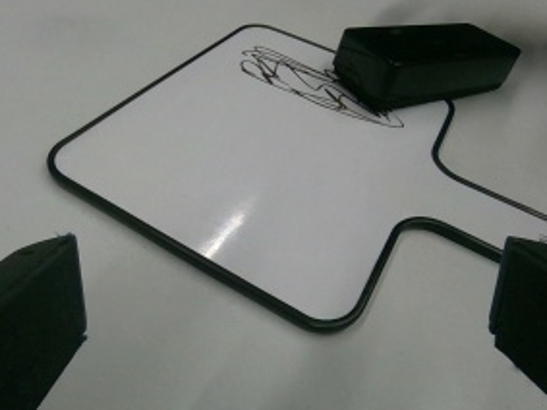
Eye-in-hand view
<question>To place the black eraser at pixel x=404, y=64 at the whiteboard at pixel x=242, y=161, would a person move it down or up in the picture?</question>
<answer>Down</answer>
<question>Look at the whiteboard at pixel x=242, y=161: is the black eraser to its left or its right in the photo?</question>
<answer>Right</answer>
